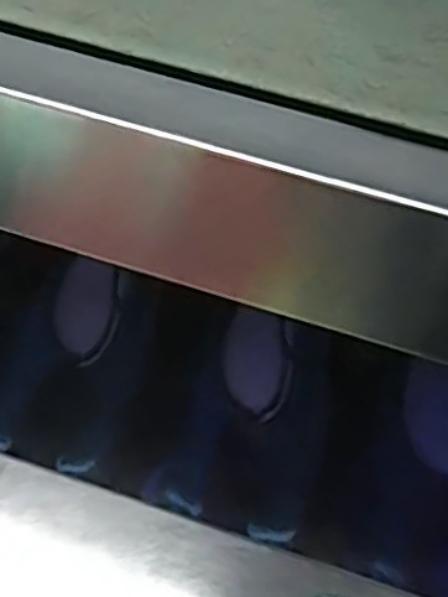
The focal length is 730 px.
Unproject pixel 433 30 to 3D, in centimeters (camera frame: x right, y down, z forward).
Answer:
(11.4, -14.9, 41.1)

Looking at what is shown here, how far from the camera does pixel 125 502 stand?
2.115ft

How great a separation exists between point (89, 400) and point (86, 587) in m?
0.208

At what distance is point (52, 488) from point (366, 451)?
1.033ft

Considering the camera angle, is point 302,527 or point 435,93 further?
point 302,527

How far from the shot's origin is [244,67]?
14.04 inches

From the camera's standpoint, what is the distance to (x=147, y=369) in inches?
30.68

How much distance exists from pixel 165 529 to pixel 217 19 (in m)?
0.434

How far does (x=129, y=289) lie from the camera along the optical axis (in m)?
0.791

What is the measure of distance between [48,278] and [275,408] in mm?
272

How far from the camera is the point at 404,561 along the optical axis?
0.735 meters

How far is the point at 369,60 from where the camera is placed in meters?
0.379

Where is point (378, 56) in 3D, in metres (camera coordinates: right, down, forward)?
(0.078, -0.126, 0.383)

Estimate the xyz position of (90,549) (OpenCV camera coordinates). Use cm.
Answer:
(-11.3, 20.5, 62.0)

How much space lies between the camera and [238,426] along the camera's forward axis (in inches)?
29.89

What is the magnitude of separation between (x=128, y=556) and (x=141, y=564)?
0.012m

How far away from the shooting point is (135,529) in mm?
635

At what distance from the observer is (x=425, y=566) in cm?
73.3

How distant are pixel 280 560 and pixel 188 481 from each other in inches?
4.86
